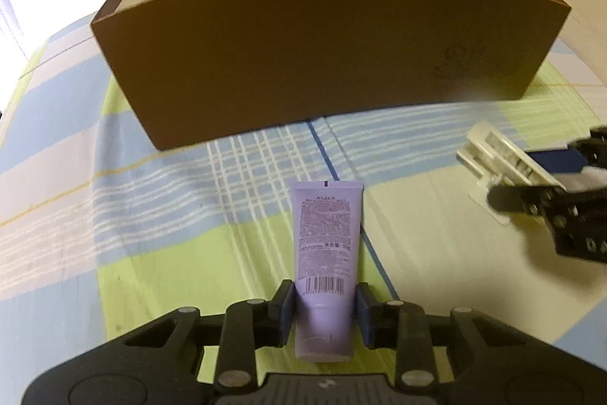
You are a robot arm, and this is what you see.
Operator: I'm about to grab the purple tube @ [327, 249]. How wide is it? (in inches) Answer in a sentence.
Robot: Measured across, the purple tube @ [327, 249] comes to 1.2 inches.
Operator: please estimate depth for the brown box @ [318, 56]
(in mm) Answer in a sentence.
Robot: In camera coordinates, the brown box @ [318, 56] has a depth of 176 millimetres.
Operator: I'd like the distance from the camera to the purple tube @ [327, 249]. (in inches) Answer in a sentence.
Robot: From the viewpoint of this photo, the purple tube @ [327, 249] is 6.3 inches away.
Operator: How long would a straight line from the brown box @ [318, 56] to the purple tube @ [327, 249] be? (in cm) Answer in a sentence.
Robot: The purple tube @ [327, 249] lies at a distance from the brown box @ [318, 56] of about 11.6 centimetres.
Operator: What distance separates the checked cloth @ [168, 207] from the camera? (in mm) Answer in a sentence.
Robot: The range from the camera to the checked cloth @ [168, 207] is 190 millimetres.
